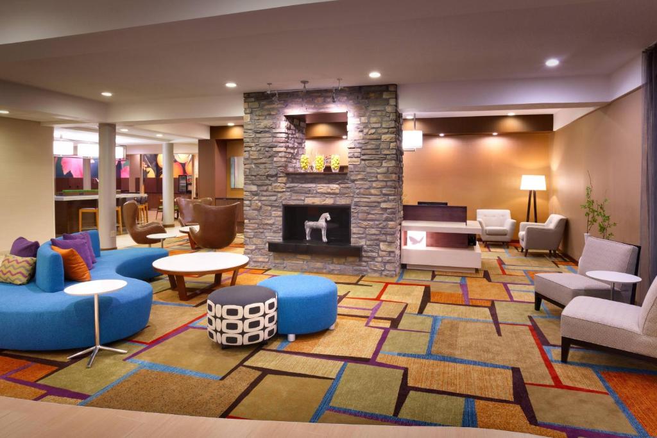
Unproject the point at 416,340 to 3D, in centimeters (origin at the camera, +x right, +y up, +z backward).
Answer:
(77, -106, -384)

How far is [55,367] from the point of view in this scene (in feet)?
10.6

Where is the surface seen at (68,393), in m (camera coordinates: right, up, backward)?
(-1.68, -1.13, -2.83)

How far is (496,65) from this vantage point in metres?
5.31

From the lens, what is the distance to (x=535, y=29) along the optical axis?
13.3 ft

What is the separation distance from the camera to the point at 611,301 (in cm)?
361

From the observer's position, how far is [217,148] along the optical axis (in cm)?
1109

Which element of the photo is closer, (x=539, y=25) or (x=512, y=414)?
(x=512, y=414)

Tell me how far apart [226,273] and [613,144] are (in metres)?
5.72

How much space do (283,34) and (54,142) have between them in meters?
9.86

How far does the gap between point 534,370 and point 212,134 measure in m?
9.61

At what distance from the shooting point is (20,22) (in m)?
3.49

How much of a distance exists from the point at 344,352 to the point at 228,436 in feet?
9.37

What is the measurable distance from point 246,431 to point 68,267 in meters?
4.01

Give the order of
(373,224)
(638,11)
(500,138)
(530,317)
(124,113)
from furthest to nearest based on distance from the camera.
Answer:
(500,138) > (124,113) > (373,224) > (530,317) > (638,11)

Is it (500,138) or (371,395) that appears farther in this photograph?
(500,138)

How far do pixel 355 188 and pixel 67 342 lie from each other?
4133 mm

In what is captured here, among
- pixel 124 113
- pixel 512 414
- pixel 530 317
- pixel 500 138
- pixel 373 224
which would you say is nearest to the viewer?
pixel 512 414

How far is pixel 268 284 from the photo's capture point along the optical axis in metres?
4.11

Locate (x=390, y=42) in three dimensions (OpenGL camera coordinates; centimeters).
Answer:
(62, 177, -440)

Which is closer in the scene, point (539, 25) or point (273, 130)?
point (539, 25)

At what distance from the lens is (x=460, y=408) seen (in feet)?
8.71

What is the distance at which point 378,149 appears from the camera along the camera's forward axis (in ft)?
20.6
